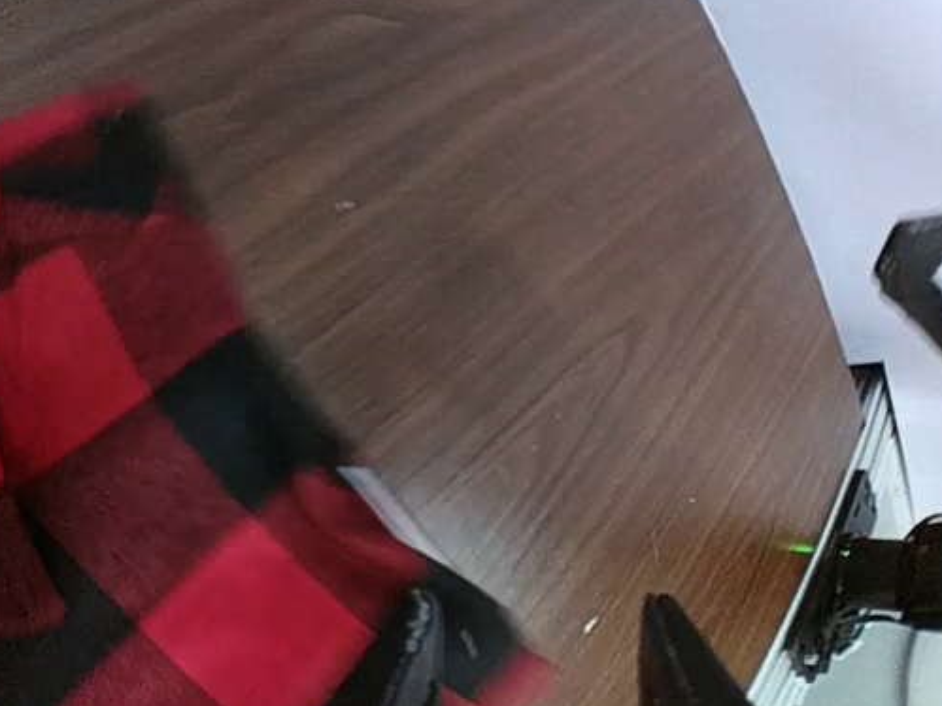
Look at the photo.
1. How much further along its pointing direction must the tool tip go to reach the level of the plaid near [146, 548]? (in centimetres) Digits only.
4.7
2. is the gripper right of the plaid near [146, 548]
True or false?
true
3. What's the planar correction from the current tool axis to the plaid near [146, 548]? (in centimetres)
left by 11.8, then down by 4.7
